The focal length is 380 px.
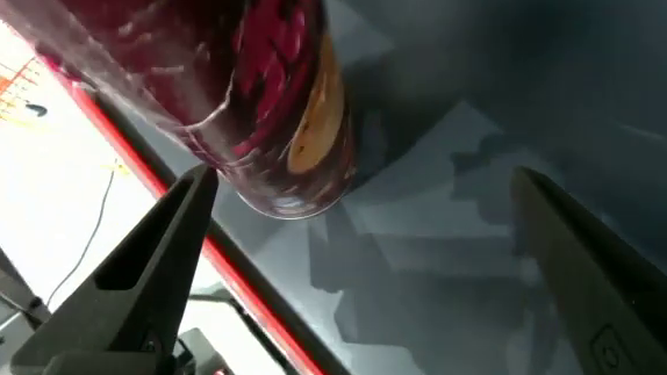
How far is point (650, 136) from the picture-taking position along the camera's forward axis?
0.644ft

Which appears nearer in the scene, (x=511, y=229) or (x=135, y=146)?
(x=511, y=229)

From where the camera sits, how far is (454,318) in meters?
0.187

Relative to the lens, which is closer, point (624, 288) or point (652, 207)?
point (624, 288)

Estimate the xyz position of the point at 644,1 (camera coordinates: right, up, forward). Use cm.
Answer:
(17.9, 10.7, 21.4)

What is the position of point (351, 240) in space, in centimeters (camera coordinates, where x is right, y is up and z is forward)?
(1.0, -2.9, 20.5)

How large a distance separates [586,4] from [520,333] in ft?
0.630

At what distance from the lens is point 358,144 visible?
218 mm

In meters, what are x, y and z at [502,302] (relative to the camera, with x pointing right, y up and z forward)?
(0.084, -0.057, 0.186)

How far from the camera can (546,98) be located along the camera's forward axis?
20.9 cm

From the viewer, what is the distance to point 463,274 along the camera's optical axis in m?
0.192

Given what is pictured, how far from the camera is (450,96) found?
8.56 inches

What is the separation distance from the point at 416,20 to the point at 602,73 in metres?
0.110

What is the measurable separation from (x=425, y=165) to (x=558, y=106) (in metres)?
0.081

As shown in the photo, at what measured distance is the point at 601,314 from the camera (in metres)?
0.079

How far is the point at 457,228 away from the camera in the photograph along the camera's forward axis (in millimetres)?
198

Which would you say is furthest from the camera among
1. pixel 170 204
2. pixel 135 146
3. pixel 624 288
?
pixel 135 146

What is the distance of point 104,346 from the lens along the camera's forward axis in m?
0.065

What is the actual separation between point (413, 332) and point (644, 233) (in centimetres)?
12.6

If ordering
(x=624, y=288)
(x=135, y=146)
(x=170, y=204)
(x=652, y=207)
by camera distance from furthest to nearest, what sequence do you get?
(x=135, y=146) → (x=652, y=207) → (x=170, y=204) → (x=624, y=288)

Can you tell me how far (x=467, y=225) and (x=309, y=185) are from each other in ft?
0.310

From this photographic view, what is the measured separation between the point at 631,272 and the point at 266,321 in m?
0.164

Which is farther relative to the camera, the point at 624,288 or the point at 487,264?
the point at 487,264
